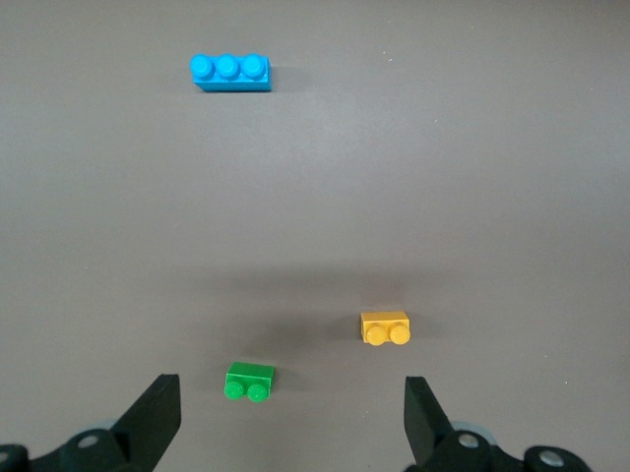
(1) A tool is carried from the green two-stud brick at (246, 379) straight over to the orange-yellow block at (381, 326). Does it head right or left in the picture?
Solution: right
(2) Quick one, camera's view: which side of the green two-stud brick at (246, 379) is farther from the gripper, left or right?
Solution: left
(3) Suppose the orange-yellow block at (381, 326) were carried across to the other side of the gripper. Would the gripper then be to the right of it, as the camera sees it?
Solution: yes
